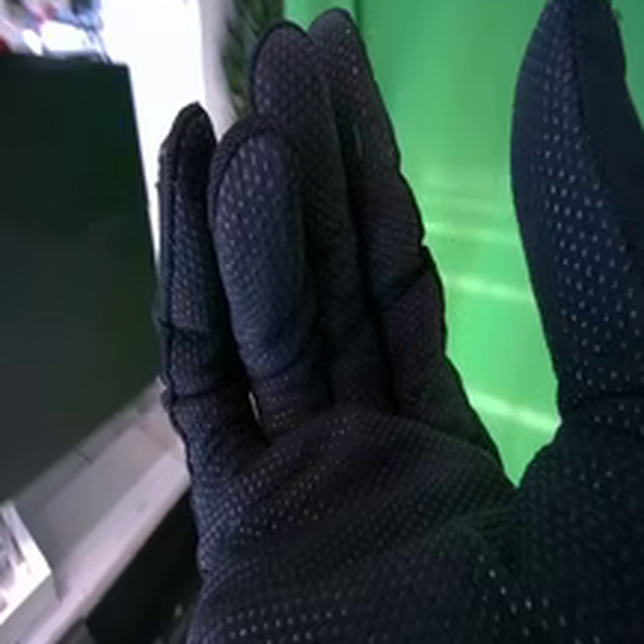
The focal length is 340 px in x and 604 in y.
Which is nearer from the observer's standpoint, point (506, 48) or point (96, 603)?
point (506, 48)

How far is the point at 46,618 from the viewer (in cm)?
253.5

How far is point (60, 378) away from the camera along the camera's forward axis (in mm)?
569

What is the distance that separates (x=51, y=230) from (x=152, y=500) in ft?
9.950

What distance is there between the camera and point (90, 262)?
23.59 inches

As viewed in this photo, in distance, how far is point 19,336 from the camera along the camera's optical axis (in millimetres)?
518

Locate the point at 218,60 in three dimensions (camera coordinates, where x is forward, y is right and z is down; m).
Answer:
(3.160, -0.982, -1.390)

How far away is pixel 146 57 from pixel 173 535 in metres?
2.553

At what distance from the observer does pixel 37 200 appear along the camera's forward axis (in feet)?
1.727

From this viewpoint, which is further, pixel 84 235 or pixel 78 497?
pixel 78 497

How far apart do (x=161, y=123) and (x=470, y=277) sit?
3191mm

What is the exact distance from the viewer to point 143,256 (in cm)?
68.8

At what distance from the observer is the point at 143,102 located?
322.1 cm

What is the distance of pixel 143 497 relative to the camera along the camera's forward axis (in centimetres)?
318.1

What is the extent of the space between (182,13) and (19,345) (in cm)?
297.1

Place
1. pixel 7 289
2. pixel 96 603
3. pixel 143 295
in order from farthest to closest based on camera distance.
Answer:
pixel 96 603
pixel 143 295
pixel 7 289

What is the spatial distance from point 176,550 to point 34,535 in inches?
45.10

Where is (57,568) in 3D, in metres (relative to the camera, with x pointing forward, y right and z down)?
(2.759, -2.141, 1.123)

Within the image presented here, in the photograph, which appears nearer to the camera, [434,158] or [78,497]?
[434,158]

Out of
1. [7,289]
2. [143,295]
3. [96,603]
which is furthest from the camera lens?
[96,603]

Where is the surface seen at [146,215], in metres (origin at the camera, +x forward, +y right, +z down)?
(0.689, -0.358, -0.123)

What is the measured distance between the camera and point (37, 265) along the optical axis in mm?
531

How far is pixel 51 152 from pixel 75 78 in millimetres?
84
